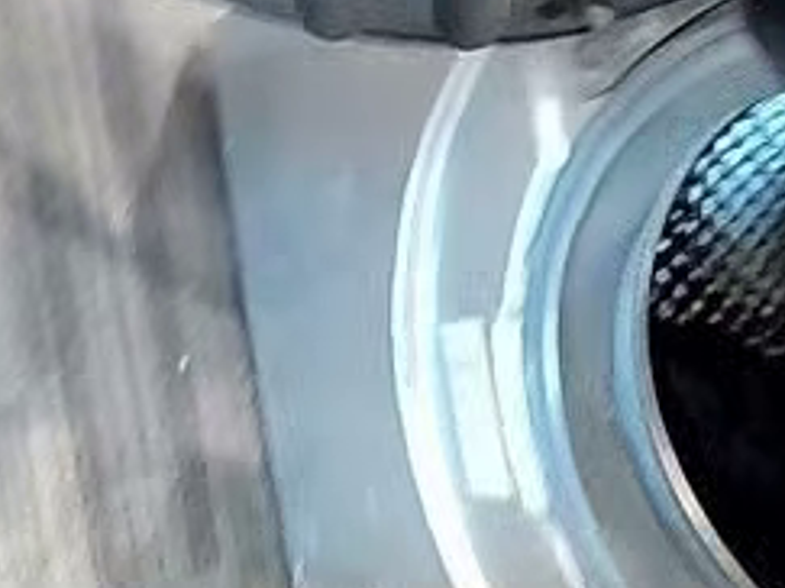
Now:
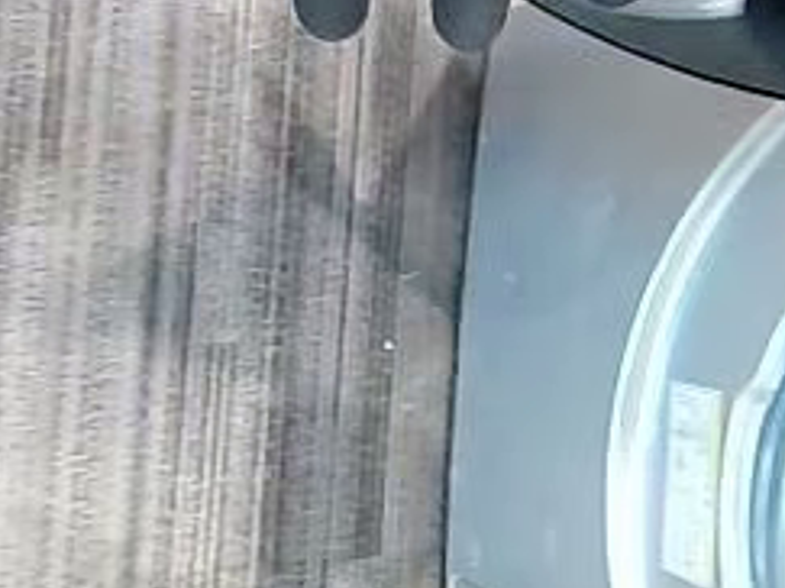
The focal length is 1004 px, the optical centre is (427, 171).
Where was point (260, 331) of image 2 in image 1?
[43, 381]
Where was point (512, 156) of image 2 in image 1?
[258, 149]
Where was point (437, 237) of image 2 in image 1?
[206, 247]
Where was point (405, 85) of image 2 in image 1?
[138, 107]
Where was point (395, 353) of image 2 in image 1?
[192, 368]
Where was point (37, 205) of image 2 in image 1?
out of view
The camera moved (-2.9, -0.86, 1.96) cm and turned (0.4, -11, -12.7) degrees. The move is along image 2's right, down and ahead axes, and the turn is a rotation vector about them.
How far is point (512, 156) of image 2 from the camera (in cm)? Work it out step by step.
In image 1: (258, 149)
Lens distortion: small
Corrected for the turn = (258, 149) rotated by (-0.4, 11, 12.7) degrees = (459, 141)
Disparity in x = 459 − 512 = -53 px
Pixels from centre = 459 − 427 = 32 px
Depth = (focal length × move right − pixels from centre × move ahead) / disparity = (1004 × (-2.9) − 32 × 1.96) / (-53) = (-2911.6 − 62.72) / (-53) = -2974.32 / (-53) = 56.1 cm
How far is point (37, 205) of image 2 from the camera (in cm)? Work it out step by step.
In image 1: out of view, so can't triangulate
Depth ≈ 52.1 cm
